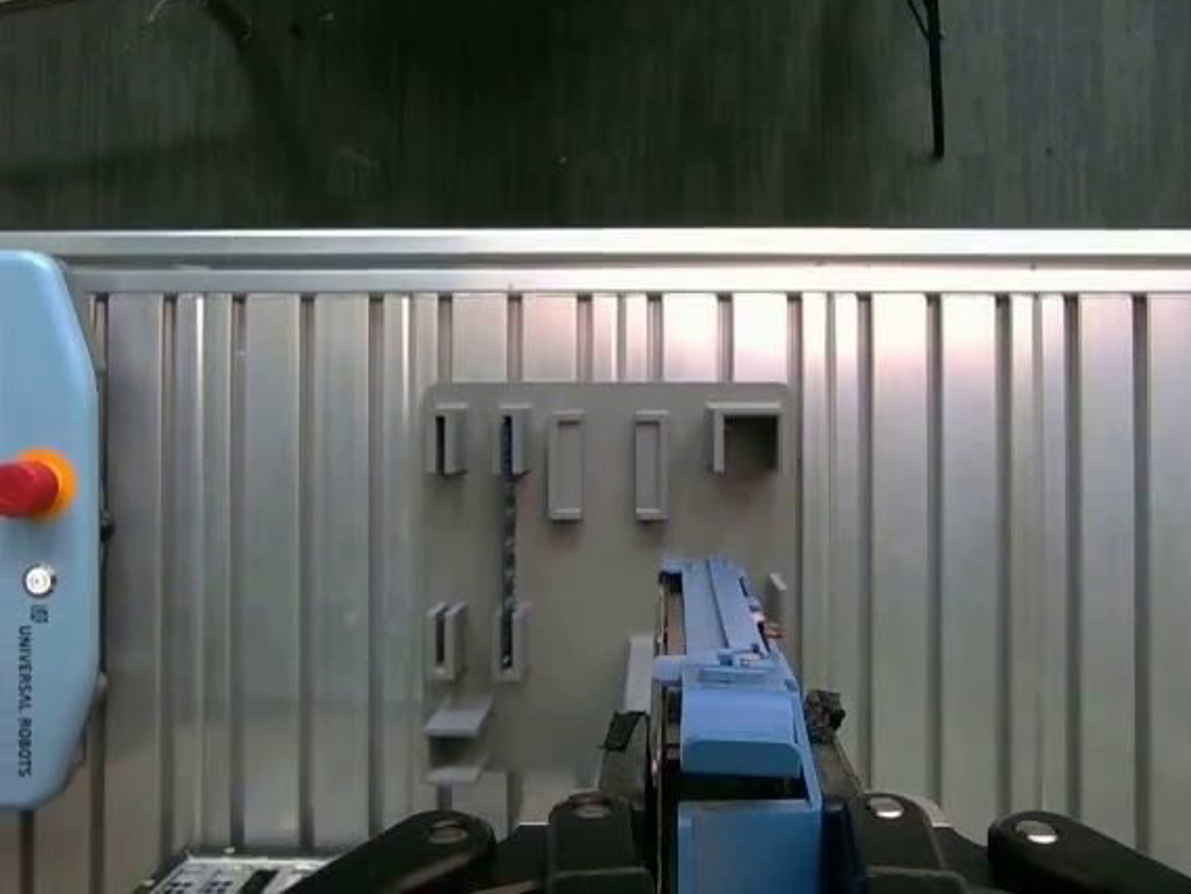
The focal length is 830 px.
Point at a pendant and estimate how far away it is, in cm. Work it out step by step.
Pixel: (42, 520)
Edges: (51, 258), (51, 798)
Size in pixels = 798 - 258 = 540 px
True size: about 28.4 cm
Depth = focal length * true size / size in pixels = 830 * 28.4 / 540 = 43.7 cm
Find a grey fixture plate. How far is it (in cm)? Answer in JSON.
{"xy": [610, 520], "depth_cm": 45.8}
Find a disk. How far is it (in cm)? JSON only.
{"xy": [723, 675], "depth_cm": 14.9}
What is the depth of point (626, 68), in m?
1.291
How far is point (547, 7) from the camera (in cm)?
129.3
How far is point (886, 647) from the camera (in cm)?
47.0
